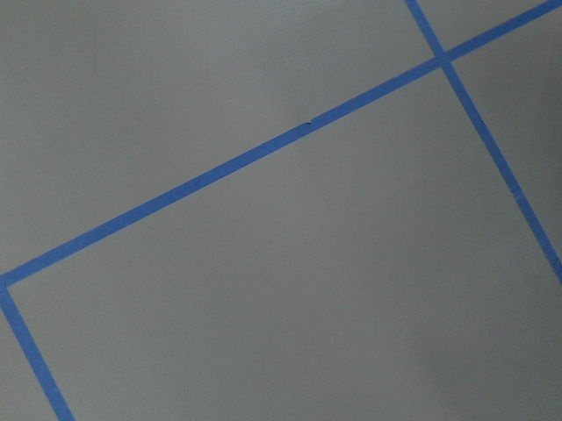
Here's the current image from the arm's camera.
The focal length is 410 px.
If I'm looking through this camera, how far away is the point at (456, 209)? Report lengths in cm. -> 34.8 centimeters.
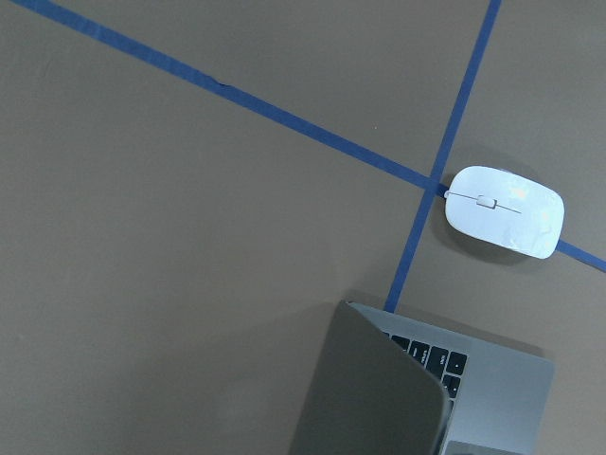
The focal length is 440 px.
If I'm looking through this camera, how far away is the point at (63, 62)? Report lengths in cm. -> 27.4 centimeters.
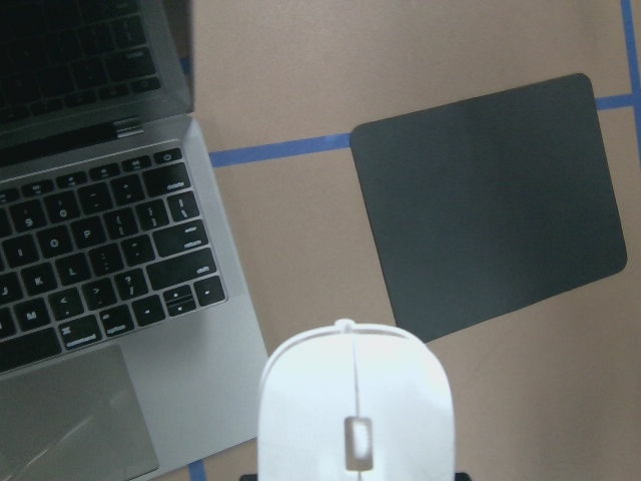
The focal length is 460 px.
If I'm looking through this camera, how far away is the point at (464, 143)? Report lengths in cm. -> 34.6 centimeters.
